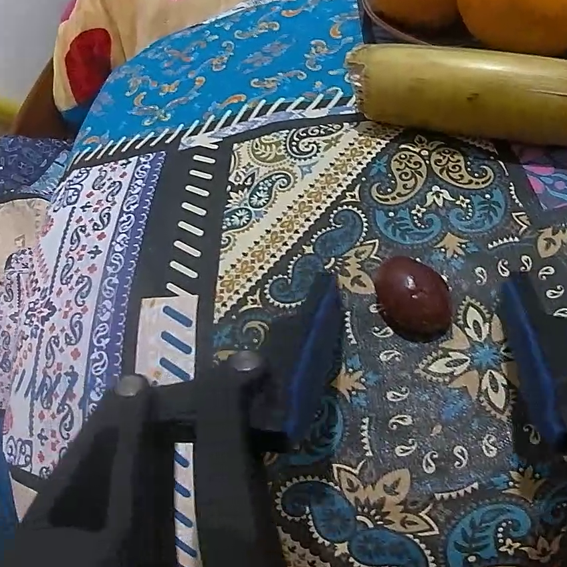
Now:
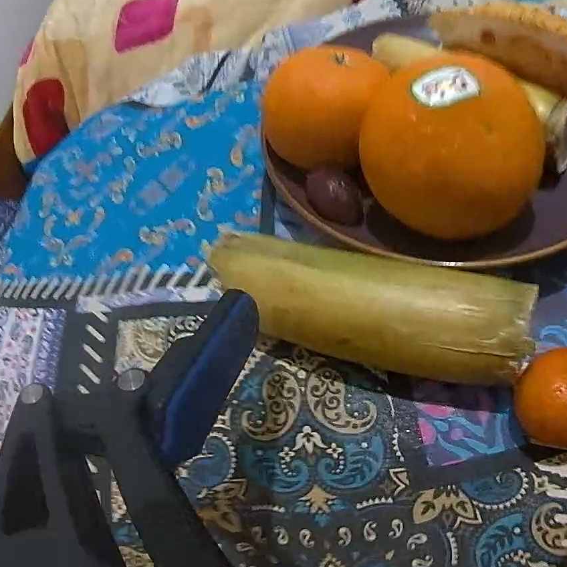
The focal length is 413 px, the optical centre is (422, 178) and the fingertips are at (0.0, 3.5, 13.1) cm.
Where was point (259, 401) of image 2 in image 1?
[388, 174]
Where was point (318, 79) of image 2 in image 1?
out of view
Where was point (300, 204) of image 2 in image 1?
[413, 37]
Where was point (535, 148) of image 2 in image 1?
out of view
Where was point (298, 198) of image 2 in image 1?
[407, 38]
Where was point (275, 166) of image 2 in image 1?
[383, 20]
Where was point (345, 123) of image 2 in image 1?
out of view
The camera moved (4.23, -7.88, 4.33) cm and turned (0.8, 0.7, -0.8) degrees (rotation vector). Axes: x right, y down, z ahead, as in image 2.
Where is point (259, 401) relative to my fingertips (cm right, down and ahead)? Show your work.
Match in image 1: (388, 174)
Lens distortion: too large to triangulate
Depth by eye ≈ 12.2 cm
Right of the camera ≈ -5.8 cm
Down from the camera ≈ 7.9 cm
From the fingertips = (right, down, depth) − fingertips = (-5.8, 7.9, 12.2) − (0.0, 3.5, 13.1) = (-5.8, 4.4, -0.9) cm
If I closed now, would that point be between the fingertips? no
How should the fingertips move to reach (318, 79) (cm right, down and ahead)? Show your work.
Match in image 1: out of view, so can't triangulate
Depth by eye ≈ 16.0 cm
Right of the camera ≈ -4.2 cm
Down from the camera ≈ -4.0 cm
From the fingertips = (right, down, depth) − fingertips = (-4.2, -4.0, 16.0) − (0.0, 3.5, 13.1) = (-4.2, -7.5, 2.9) cm
If I closed now, would that point be between the fingertips? no
